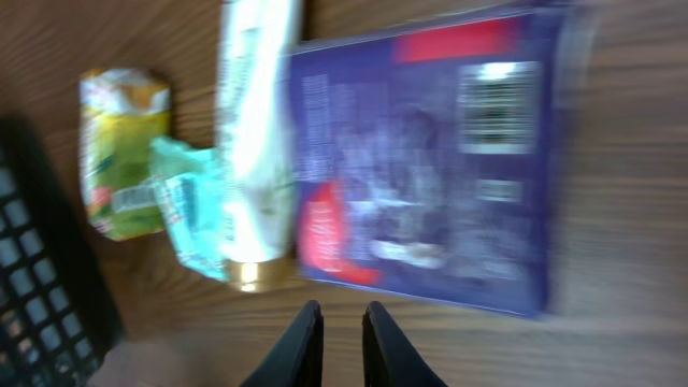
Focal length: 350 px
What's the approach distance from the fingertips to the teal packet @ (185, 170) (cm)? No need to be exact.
17 cm
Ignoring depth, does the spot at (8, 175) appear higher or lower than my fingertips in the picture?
higher
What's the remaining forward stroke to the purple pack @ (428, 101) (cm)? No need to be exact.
7 cm
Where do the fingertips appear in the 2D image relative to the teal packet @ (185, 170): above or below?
below
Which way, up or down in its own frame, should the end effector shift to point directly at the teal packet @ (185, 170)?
down
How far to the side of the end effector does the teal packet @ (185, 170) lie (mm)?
left 118 mm
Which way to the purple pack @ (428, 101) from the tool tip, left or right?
right
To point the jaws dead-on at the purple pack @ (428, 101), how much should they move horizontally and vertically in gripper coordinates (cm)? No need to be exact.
right 3 cm, then up 5 cm
